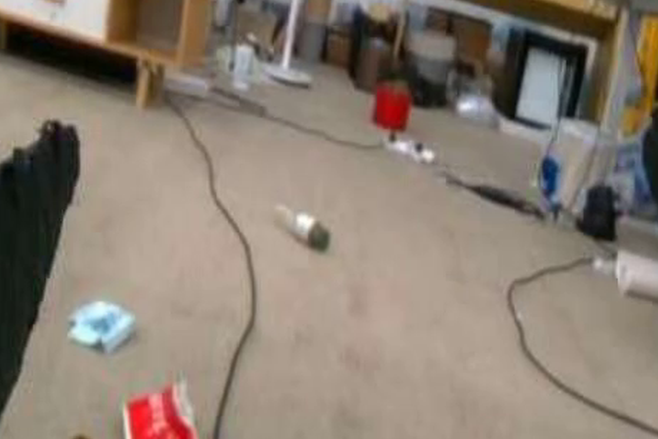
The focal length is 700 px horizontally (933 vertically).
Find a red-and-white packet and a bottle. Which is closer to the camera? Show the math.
Red-and-white packet: pixel (158, 419), depth: about 92.0 cm
Bottle: pixel (301, 225), depth: about 172.3 cm
Compare the depths: 92.0 < 172.3
Answer: red-and-white packet
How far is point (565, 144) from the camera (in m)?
2.681
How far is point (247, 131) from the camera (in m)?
2.631
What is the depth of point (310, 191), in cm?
215.8
